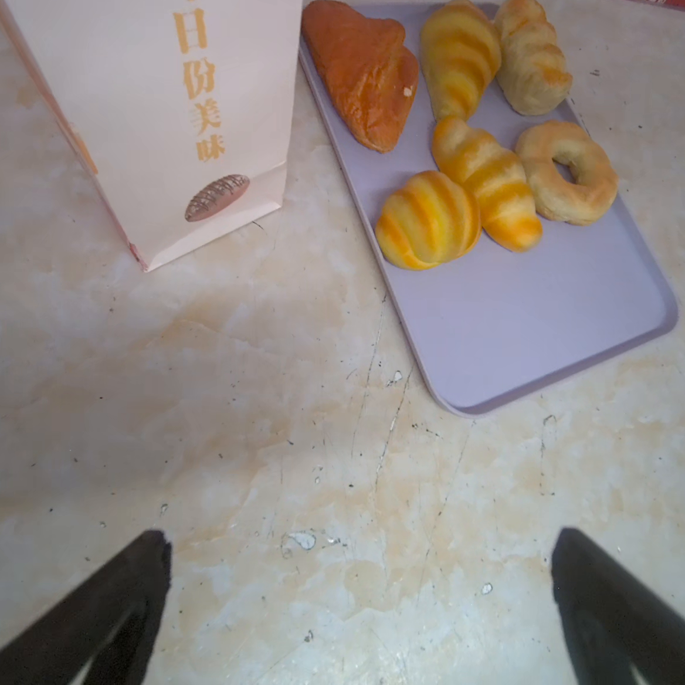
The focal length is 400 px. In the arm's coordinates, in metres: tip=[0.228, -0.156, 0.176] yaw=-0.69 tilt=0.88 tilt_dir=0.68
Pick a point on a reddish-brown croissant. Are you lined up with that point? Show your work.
Reddish-brown croissant: at (364, 72)
Spot straight below the gripper: (292, 524)
Error right in the image ≈ 0.034 m
Error up in the image ≈ 0.312 m
Image right, in the arm's axes = (cos(yaw), sin(yaw)) = (cos(-0.69), sin(-0.69)) = (0.771, -0.637)
Image up, in the arm's axes = (-sin(yaw), cos(yaw)) = (0.637, 0.771)
Move = error right × image right + error up × image up = 0.034 × (0.771, -0.637) + 0.312 × (0.637, 0.771) = (0.225, 0.219) m
Goal = tip + move = (0.228, -0.156) + (0.225, 0.219) = (0.453, 0.063) m
Length of the move = √(0.225² + 0.219²) = 0.314 m
Lined up (within 0.02 m)? 0.314 ≥ 0.02, so no
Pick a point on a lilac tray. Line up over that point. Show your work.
Lilac tray: at (519, 323)
Spot straight below the gripper: (292, 524)
Error right in the image ≈ 0.178 m
Error up in the image ≈ 0.139 m
Image right, in the arm's axes = (cos(yaw), sin(yaw)) = (cos(-0.69), sin(-0.69)) = (0.771, -0.637)
Image up, in the arm's axes = (-sin(yaw), cos(yaw)) = (0.637, 0.771)
Move = error right × image right + error up × image up = 0.178 × (0.771, -0.637) + 0.139 × (0.637, 0.771) = (0.226, -0.006) m
Goal = tip + move = (0.228, -0.156) + (0.226, -0.006) = (0.454, -0.162) m
Length of the move = √(0.226² + (-0.006)²) = 0.226 m
Lined up before the move (within 0.02 m)? 0.226 ≥ 0.02, so no
